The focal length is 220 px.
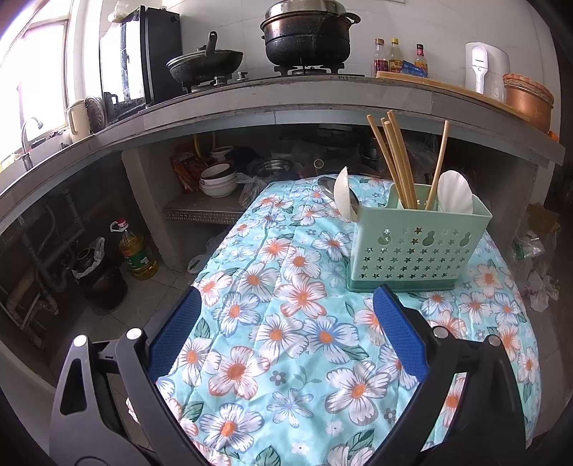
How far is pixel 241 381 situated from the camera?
19.9 cm

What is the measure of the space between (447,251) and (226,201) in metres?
0.76

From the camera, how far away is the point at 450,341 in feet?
0.19

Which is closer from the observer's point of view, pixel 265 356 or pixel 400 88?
pixel 265 356

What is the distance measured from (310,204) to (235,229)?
16.9 cm

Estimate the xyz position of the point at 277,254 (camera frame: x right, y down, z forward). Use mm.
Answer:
(-18, 42, 357)

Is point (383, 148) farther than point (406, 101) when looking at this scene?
No

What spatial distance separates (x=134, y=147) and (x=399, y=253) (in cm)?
88.5

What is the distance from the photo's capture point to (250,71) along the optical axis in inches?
34.86

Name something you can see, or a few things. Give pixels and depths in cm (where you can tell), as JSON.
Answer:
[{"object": "metal spoon", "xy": [330, 185]}, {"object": "green holder", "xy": [419, 247], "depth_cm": 24.0}, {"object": "white spoon", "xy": [455, 194], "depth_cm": 21.1}, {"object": "floral cloth", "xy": [287, 341], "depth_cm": 23.5}]

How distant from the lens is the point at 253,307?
11.10 inches

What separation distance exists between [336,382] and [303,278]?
155 millimetres

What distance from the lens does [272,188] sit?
605mm

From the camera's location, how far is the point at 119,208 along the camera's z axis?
110.9 centimetres

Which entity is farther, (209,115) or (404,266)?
(209,115)

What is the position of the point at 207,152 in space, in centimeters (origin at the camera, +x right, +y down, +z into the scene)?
(-43.7, -40.9, 109.2)

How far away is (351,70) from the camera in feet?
2.56

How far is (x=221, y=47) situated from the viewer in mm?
820
